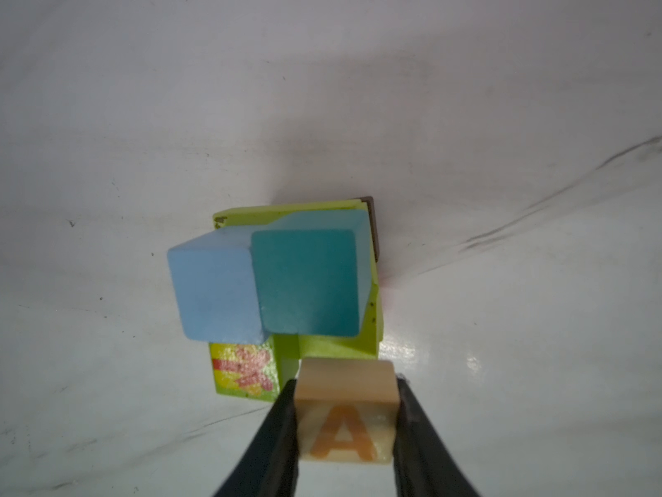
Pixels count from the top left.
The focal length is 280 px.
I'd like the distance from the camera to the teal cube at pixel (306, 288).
7.9 cm
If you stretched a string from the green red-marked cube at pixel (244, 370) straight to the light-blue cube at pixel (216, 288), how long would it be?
3.9 cm
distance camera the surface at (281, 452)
6.9 cm
